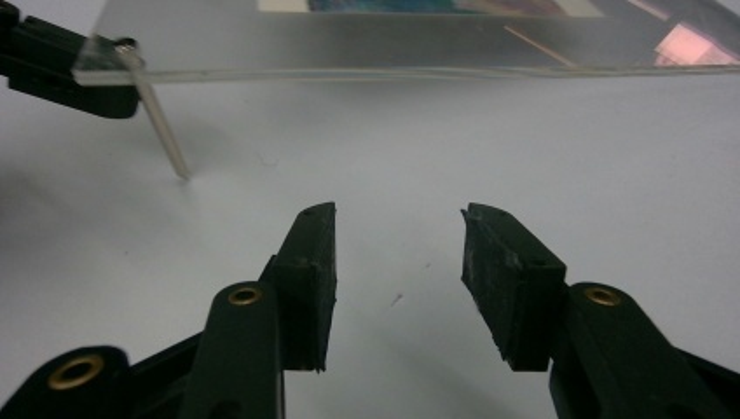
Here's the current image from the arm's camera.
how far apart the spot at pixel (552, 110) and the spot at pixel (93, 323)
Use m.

0.238 m or so.

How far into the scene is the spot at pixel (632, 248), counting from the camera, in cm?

Close to 15.4 cm.

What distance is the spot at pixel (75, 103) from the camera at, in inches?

Looks like 5.9 in.

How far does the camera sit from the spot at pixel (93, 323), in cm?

15.3 cm or so.

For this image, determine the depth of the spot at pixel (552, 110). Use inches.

Close to 8.0 in.

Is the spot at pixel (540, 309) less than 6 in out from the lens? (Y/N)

Y

